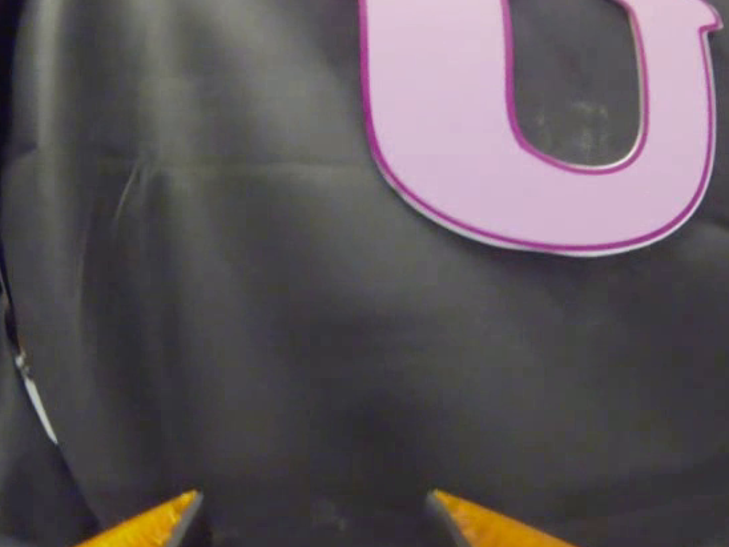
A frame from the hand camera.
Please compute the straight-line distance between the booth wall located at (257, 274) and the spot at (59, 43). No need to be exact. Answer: 25cm
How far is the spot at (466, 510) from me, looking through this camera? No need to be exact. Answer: 12cm
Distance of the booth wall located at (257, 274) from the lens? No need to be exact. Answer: 32cm
